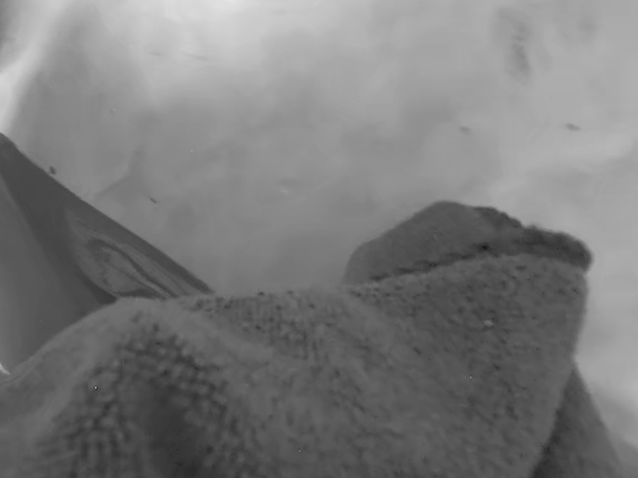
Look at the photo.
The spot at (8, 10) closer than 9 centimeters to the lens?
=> No.
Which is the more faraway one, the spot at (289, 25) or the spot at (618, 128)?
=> I think the spot at (289, 25).
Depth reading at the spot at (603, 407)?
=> The camera is 14.8 centimeters from the spot at (603, 407).
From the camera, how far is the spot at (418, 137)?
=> It's roughly 16.0 centimeters from the lens.
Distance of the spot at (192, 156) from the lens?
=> Roughly 18.3 centimeters.
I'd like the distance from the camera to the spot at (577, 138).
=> Roughly 14.8 centimeters.
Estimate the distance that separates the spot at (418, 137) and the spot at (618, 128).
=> Roughly 4.6 centimeters in a straight line.
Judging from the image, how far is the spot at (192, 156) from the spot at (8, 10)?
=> The distance is about 10.1 centimeters.
